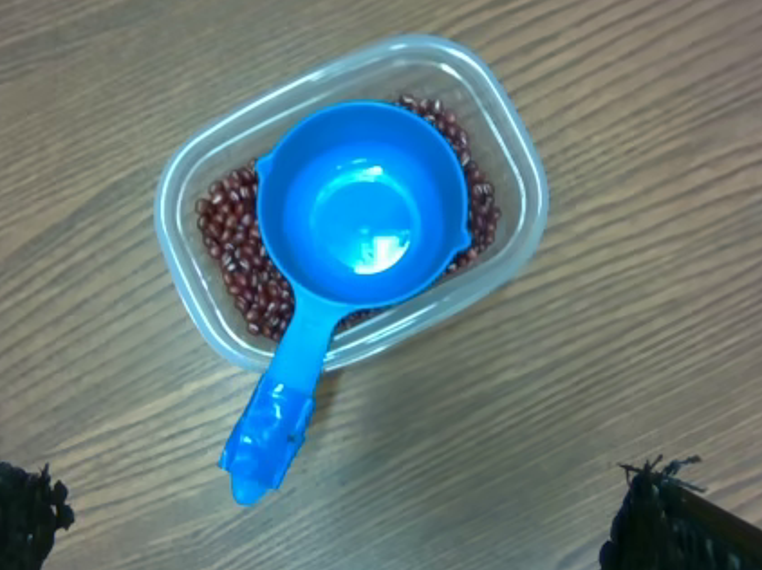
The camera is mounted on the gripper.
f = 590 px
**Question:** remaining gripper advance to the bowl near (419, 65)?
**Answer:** 203 millimetres in the pointing direction.

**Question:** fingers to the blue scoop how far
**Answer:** 192 millimetres from the fingertips.

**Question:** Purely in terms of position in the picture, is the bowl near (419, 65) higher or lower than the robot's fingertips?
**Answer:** In the picture, the bowl near (419, 65) appears higher than the robot's fingertips.

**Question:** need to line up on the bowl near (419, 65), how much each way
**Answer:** Move the gripper 34 millimetres to the right and 55 millimetres up.

